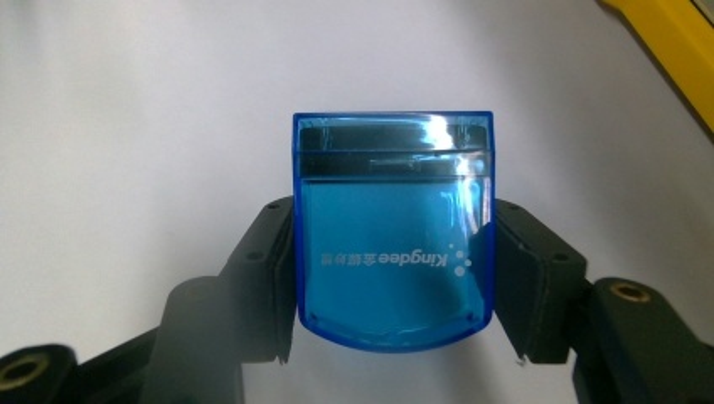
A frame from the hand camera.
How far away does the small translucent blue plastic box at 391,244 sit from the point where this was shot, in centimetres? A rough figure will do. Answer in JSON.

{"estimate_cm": 8}

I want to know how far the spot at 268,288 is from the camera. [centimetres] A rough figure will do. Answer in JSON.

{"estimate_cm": 7}

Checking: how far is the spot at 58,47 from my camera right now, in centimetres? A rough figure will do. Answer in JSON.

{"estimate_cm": 20}

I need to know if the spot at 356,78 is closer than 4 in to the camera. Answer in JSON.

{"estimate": false}

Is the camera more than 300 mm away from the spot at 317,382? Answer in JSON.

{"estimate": false}

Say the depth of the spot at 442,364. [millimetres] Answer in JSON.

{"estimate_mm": 132}

